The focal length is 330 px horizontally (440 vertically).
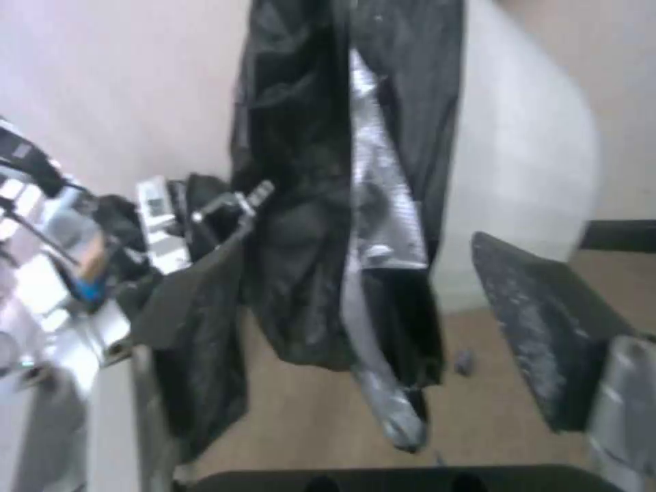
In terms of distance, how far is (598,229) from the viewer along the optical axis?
1.878ft

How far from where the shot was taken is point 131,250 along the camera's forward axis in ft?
2.22
